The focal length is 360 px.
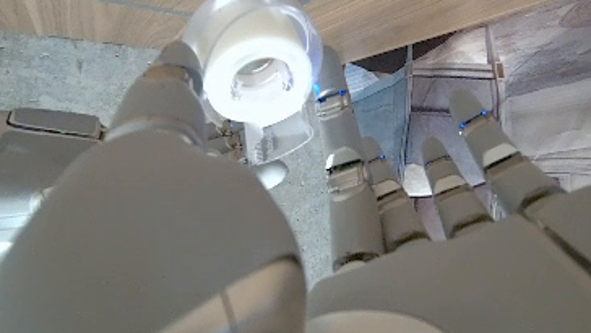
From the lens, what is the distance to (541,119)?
42.2 cm

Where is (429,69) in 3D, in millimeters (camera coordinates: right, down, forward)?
(228, -151, 578)

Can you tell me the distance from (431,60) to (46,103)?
0.612 metres

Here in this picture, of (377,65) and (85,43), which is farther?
(377,65)

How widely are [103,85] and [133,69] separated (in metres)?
0.053

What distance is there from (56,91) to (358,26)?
479 mm

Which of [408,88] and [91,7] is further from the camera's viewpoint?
[408,88]

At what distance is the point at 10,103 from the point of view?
0.602m

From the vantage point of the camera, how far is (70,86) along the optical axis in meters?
0.631

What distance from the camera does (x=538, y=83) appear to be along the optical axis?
1.392ft

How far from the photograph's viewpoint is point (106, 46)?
645 mm

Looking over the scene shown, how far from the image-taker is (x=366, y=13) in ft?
1.512

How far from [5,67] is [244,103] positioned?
612 millimetres

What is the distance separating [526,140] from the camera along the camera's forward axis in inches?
17.43

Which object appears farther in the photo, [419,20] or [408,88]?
[408,88]

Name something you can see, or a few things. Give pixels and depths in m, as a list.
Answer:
- tape roll (260,70): 0.144 m

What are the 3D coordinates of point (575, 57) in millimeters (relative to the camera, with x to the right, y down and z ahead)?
(333, -119, 382)

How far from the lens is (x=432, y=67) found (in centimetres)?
57.1
